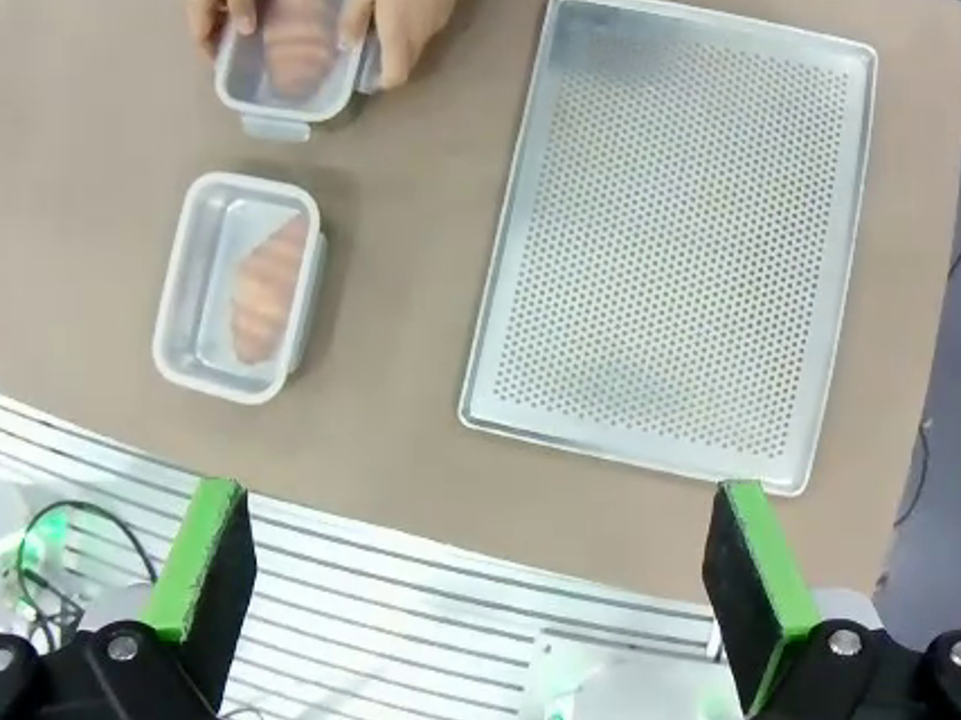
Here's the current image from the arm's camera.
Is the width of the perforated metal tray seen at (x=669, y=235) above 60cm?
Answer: No
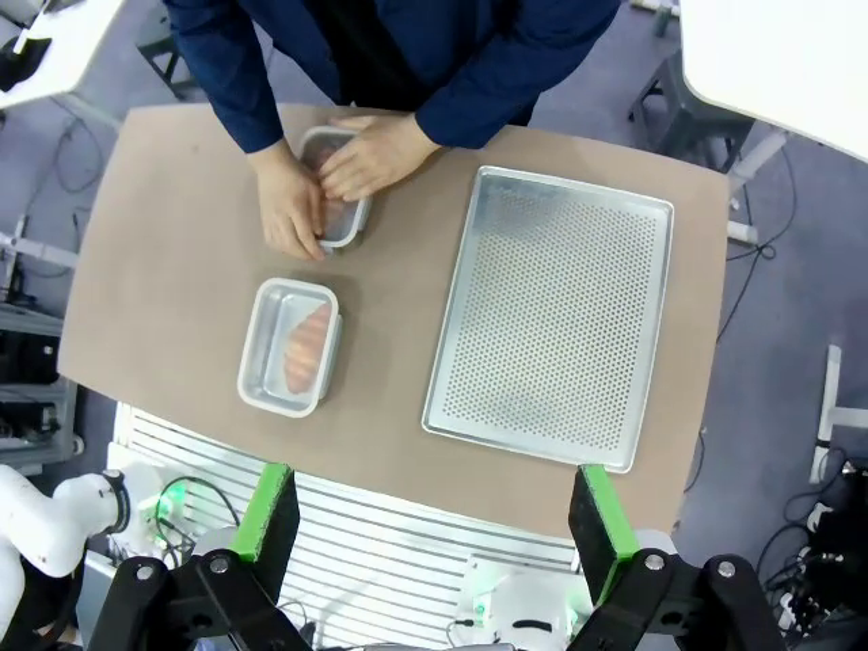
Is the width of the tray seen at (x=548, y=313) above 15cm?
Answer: Yes
